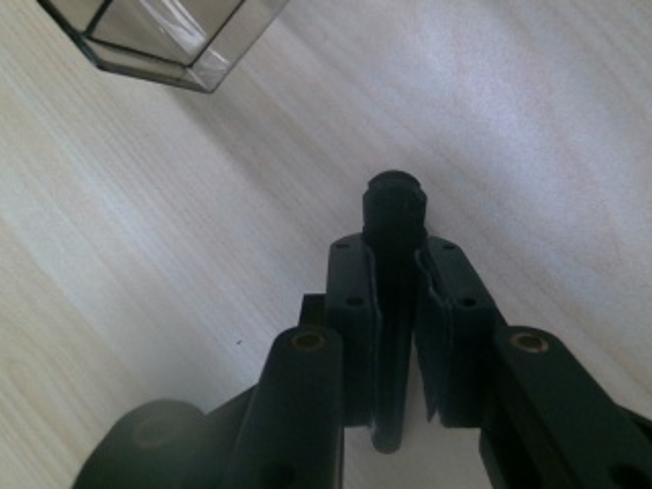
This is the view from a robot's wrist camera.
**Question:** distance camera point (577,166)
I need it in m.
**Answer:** Roughly 0.105 meters.

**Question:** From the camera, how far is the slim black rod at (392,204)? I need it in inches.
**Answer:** Roughly 3.4 inches.

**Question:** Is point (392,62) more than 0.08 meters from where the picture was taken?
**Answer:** Yes.

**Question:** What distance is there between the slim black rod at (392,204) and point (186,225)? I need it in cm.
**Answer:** Roughly 7.2 centimeters.

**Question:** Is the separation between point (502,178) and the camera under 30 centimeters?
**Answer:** Yes.

